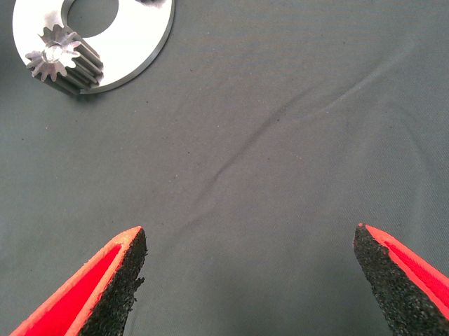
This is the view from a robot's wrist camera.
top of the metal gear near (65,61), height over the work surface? Measured up from the work surface, the highest point of the metal gear near (65,61) is at 1.3 inches.
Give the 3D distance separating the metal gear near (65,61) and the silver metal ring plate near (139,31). From the metal gear near (65,61) to the silver metal ring plate near (139,31) it is 2.4 inches.
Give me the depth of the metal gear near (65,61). The distance between the lens and the metal gear near (65,61) is 7.1 inches.
